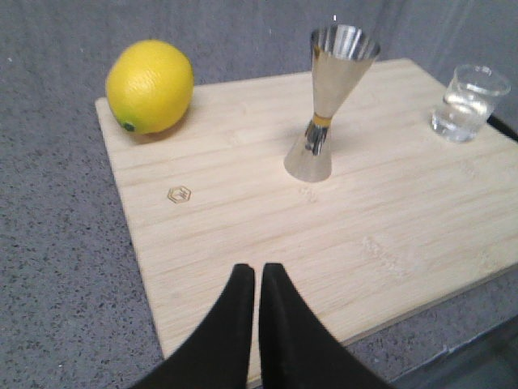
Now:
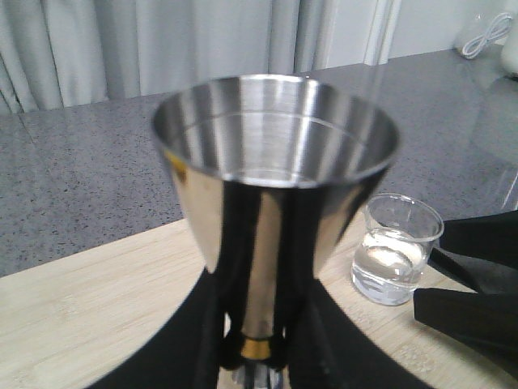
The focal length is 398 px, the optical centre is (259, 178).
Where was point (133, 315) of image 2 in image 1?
[285, 119]
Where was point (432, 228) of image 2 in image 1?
[501, 89]
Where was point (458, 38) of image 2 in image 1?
out of view
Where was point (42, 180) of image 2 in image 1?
[201, 32]
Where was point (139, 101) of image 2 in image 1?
out of view
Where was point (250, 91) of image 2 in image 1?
moved
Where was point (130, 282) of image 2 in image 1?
[280, 101]
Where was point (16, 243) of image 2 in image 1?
[196, 70]
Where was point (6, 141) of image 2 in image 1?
out of view
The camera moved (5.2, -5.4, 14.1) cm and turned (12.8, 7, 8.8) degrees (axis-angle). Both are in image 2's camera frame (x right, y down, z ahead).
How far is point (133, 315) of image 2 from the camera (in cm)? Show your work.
In image 1: (285, 119)
Lens distortion: small
Corrected for the turn = (285, 119) rotated by (-12.8, -7, -8.8) degrees = (234, 209)
Disparity in y = 209 - 315 = -106 px
Pixels from centre = 209 - 178 = 31 px
Depth = (focal length · move down - pixels from centre · move ahead) / disparity = (398 · (-5.4) - 31 · 14.1) / (-106) = (-2149.2 - 437.1) / (-106) = -2586.3 / (-106) = 24.4 cm
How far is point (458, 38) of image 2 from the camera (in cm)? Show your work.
In image 1: out of view, so can't triangulate
Estimated depth ≈ 104.1 cm
